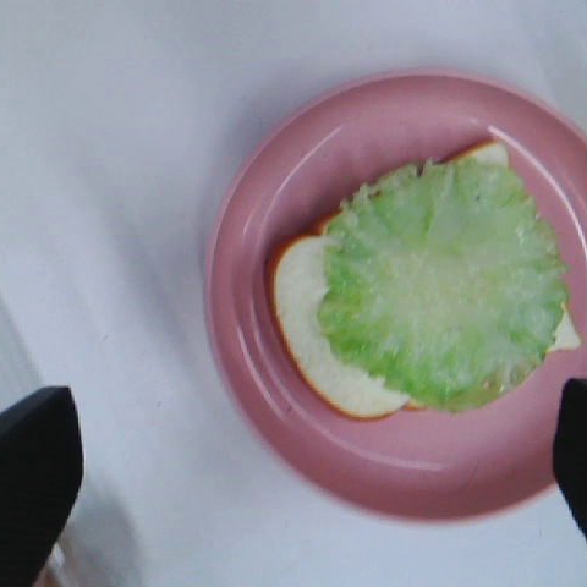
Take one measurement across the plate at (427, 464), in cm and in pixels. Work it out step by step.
Real size ≈ 19.9 cm
Opposite edges: (281, 455), (572, 125)
Apparent size = sqrt((572 - 281)^2 + (455 - 125)^2) = 440 px
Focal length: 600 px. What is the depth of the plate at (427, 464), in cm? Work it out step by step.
Depth = focal length * real size / apparent size = 600 * 19.9 / 440 = 27.1 cm
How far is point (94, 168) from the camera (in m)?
0.28
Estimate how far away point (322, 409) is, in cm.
28.6
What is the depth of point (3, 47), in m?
0.27
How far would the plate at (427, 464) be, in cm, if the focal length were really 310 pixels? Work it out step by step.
Depth = focal length * real size / apparent size = 310 * 19.9 / 440 = 14.0 cm
